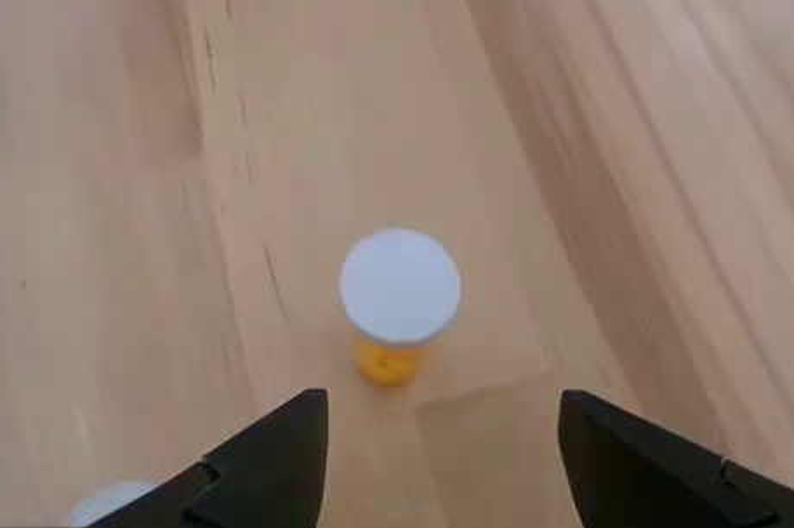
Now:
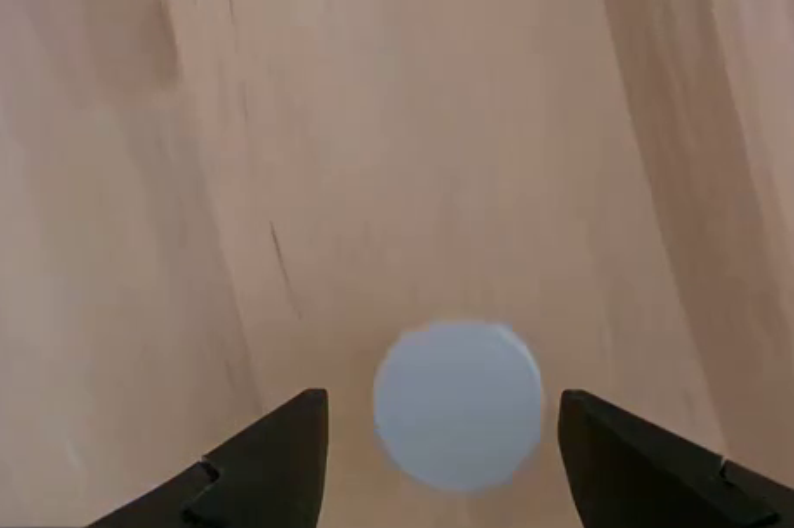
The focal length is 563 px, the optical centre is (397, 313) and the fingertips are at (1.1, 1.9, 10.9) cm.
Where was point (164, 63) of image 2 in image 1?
[190, 141]
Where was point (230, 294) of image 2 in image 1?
[230, 301]
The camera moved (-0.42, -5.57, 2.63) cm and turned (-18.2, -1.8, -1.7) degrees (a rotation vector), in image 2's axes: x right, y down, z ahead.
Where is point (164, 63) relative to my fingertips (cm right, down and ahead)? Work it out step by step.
Match in image 1: (190, 141)
Lens distortion: small
With the camera's turn undone = (190, 141) rotated by (18.2, 1.8, 1.7) degrees = (186, -88)
Disparity in y = -88 - 63 = -151 px
Pixels from centre = -88 - 313 = -401 px
Depth = (focal length * move down - pixels from centre * move ahead) / disparity = (563 * (-5.57) - (-401) * 2.63) / (-151) = (-3135.91 - (-1054.63)) / (-151) = -2081.28 / (-151) = 13.8 cm
Right of the camera = (x - centre x) * depth / focal length = (164 - 397) * 13.8 / 563 = -5.7 cm
Down from the camera = (y - centre y) * depth / focal length = (63 - 313) * 13.8 / 563 = -6.1 cm
From the fingertips = (right, down, depth) - fingertips = (-5.7, -6.1, 13.8) - (1.1, 1.9, 10.9) = (-6.8, -8.0, 2.9) cm
If I closed now, would that point be between the fingertips? no
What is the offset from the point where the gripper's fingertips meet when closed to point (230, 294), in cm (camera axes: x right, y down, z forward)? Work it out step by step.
Match in image 1: (230, 301)
Lens distortion: small
With the camera's turn undone = (230, 301) rotated by (18.2, 1.8, 1.7) degrees = (243, 110)
Disparity in y = 110 - 294 = -184 px
Pixels from centre = 110 - 313 = -203 px
Depth = (focal length * move down - pixels from centre * move ahead) / disparity = (563 * (-5.57) - (-203) * 2.63) / (-184) = (-3135.91 - (-533.89)) / (-184) = -2602.02 / (-184) = 14.1 cm
Right of the camera = (x - centre x) * depth / focal length = (230 - 397) * 14.1 / 563 = -4.2 cm
Down from the camera = (y - centre y) * depth / focal length = (294 - 313) * 14.1 / 563 = -0.5 cm
From the fingertips = (right, down, depth) - fingertips = (-4.2, -0.5, 14.1) - (1.1, 1.9, 10.9) = (-5.3, -2.4, 3.2) cm
If I closed now, would that point be between the fingertips? no
